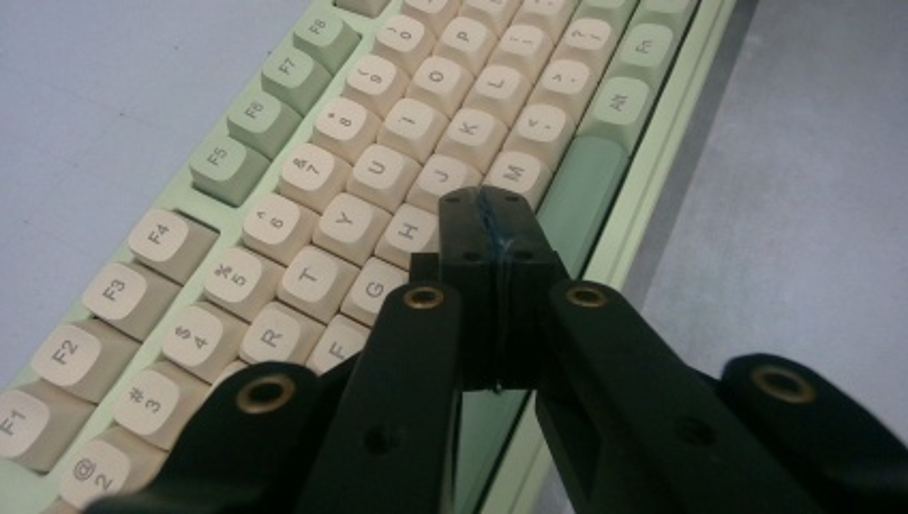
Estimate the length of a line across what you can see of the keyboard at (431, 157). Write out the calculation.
Real size ≈ 21.8 cm
Edge pixels: (71, 309), (721, 36)
Apparent size = √((721 − 71)² + (309 − 36)²) = 705 px
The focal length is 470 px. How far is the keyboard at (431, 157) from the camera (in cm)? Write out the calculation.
Depth = focal length × real size ÷ apparent size = 470 × 21.8 ÷ 705 = 14.5 cm
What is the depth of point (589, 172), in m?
0.132
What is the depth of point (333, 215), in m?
0.134
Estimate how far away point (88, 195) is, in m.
0.194
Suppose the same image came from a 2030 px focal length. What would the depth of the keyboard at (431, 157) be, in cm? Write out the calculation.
Depth = focal length × real size ÷ apparent size = 2030 × 21.8 ÷ 705 = 62.8 cm
